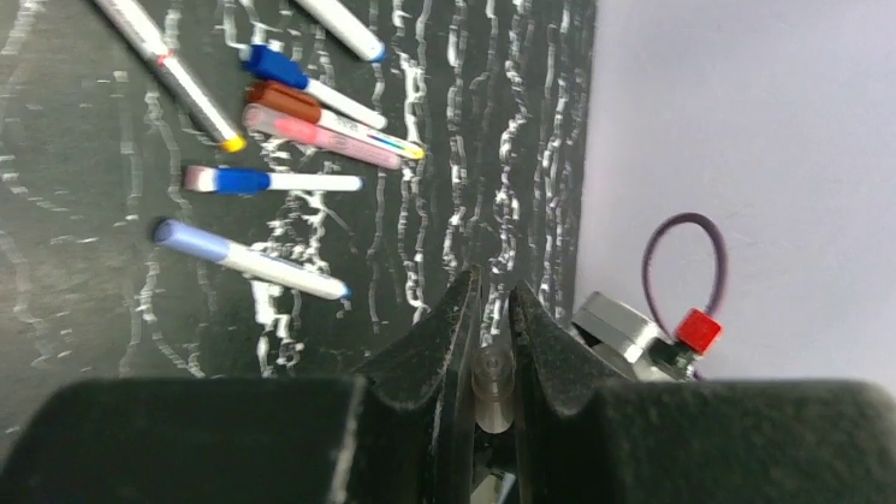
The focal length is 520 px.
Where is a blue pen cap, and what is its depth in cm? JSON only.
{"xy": [267, 64], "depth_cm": 25.7}
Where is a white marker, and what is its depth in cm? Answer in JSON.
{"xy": [174, 236], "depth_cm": 23.1}
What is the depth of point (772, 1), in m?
0.642
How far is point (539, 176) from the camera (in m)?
0.600
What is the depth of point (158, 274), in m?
0.234
